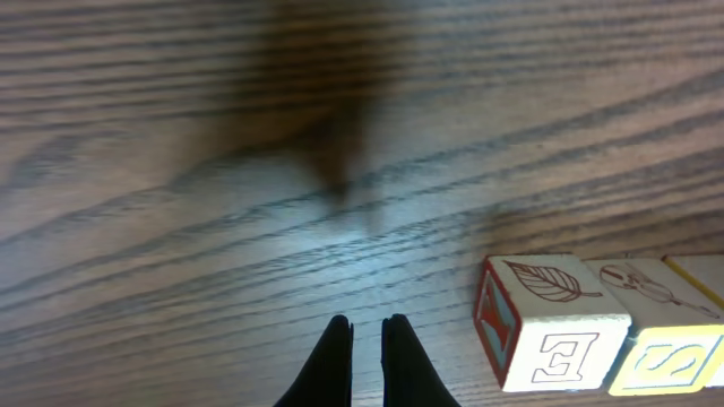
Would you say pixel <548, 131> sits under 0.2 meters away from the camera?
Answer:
Yes
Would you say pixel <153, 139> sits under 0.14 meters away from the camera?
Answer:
Yes
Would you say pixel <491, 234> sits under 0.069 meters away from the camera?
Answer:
No
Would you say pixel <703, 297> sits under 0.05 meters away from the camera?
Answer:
No
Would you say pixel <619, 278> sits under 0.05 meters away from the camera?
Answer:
No
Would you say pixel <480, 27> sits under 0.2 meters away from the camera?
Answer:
Yes
